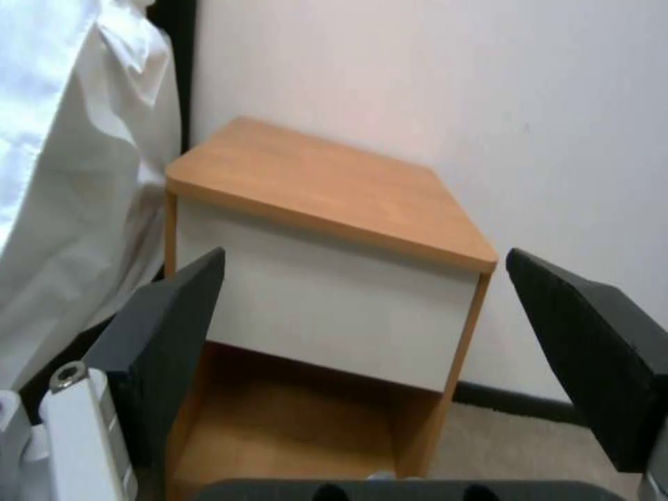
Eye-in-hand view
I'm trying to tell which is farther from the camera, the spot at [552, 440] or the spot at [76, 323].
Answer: The spot at [552, 440].
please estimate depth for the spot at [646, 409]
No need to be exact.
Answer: Roughly 0.07 m.
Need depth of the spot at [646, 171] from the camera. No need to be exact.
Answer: Roughly 0.70 m.
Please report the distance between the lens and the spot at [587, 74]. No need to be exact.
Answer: Roughly 0.64 m.
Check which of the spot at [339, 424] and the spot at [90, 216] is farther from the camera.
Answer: The spot at [339, 424].
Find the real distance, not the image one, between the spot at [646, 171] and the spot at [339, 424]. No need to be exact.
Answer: Roughly 0.74 m.
